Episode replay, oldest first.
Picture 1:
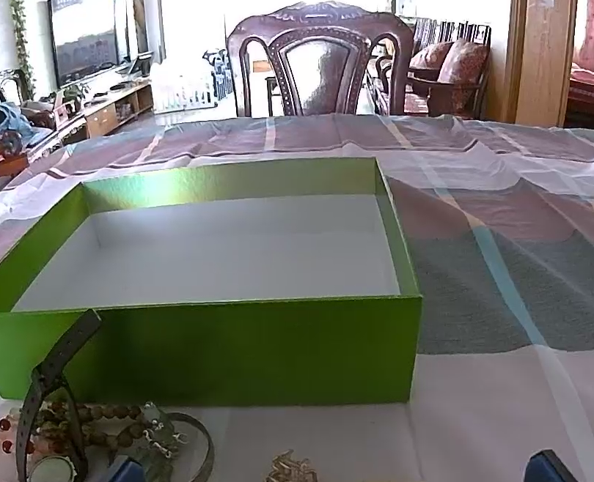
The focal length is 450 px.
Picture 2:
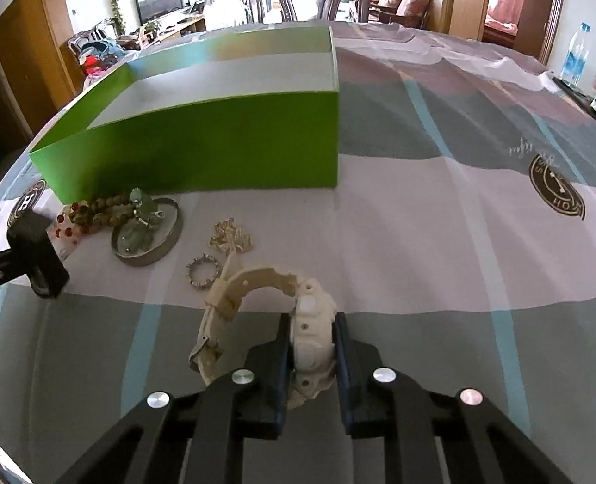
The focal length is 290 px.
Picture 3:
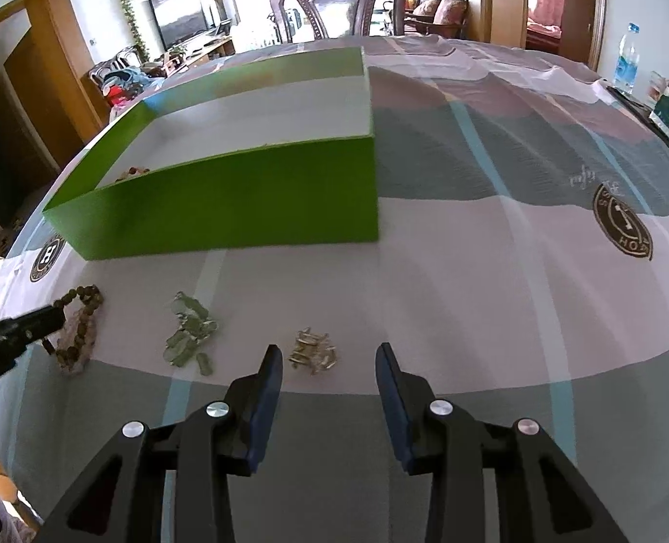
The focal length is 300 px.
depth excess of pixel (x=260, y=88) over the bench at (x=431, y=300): 4.9 inches.
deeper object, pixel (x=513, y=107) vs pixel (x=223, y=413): Pixel (x=513, y=107).
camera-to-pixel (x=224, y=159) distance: 5.3 inches.
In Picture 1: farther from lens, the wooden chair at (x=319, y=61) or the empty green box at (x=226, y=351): The wooden chair.
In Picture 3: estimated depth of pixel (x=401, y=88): 12.3 inches.
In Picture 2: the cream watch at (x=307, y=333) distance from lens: 4.0 inches.
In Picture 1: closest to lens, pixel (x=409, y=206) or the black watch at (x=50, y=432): The black watch at (x=50, y=432).
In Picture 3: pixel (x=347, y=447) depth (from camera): 4.7 inches.
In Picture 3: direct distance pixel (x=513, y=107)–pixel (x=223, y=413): 15.8 inches.
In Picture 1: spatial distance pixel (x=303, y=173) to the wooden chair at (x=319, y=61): 30.9 inches.
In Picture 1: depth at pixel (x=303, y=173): 15.3 inches.
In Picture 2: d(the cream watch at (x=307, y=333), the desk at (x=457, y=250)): 4.6 inches.
